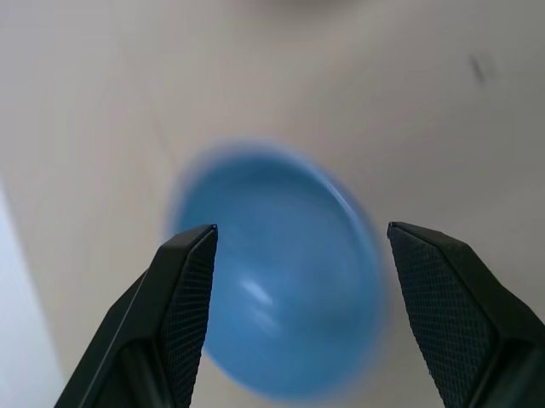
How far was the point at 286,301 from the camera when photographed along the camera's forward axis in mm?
211

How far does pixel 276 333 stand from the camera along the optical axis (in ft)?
0.690

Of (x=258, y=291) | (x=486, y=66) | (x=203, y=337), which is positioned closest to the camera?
(x=203, y=337)

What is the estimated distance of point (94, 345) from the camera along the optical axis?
60 mm

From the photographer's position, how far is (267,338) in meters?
0.211

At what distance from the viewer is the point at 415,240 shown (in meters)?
0.087

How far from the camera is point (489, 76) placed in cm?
15.2

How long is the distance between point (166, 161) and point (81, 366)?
0.262 metres

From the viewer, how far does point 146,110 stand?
1.020 ft

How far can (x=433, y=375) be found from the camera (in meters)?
0.078

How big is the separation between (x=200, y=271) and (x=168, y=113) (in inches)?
9.56

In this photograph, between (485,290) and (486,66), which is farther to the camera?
(486,66)

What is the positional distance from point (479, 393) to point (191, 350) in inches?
2.29

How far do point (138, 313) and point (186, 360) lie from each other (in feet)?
0.060

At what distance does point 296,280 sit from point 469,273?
14.8 centimetres

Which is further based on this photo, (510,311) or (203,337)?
(203,337)

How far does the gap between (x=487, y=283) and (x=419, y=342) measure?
2.8 centimetres

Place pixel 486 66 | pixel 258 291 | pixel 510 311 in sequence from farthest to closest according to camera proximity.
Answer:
pixel 258 291 → pixel 486 66 → pixel 510 311

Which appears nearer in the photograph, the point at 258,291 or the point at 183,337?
the point at 183,337

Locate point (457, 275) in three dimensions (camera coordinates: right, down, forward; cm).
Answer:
(3.8, 1.4, 6.8)

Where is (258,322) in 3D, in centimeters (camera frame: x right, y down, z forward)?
(-0.9, 7.5, 21.4)

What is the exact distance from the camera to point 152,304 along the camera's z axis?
0.206ft

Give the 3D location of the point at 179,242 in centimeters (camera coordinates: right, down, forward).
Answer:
(-2.3, 0.9, 8.2)
